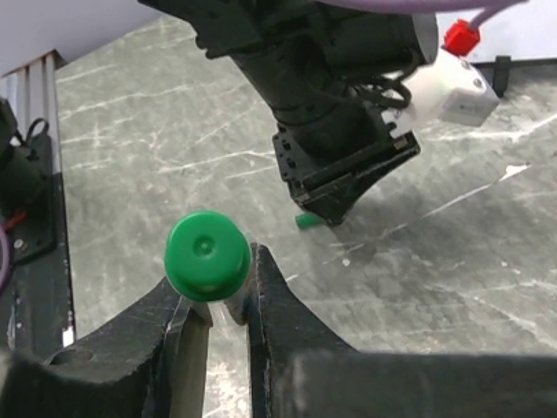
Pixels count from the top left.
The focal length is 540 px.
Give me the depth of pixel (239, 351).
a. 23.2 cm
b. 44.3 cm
b
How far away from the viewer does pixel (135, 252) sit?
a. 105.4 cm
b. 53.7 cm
b
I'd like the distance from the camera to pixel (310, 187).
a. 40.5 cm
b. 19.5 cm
a
